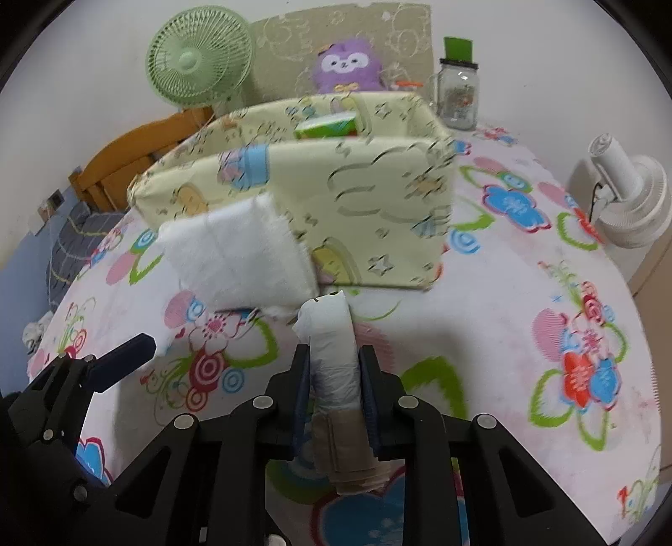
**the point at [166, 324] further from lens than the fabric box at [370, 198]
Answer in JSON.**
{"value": true}

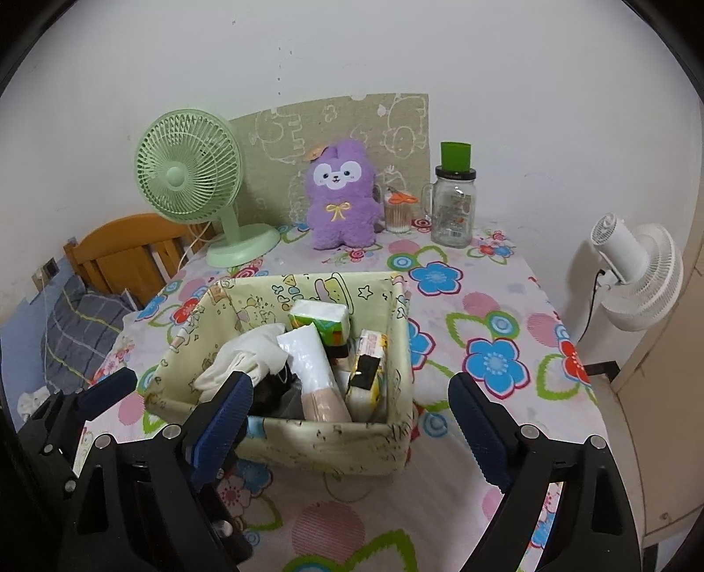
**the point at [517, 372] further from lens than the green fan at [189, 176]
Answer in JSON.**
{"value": false}

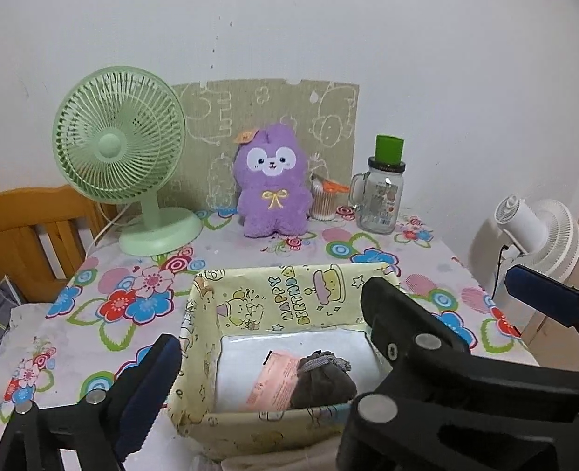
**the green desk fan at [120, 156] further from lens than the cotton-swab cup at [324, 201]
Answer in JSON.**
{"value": false}

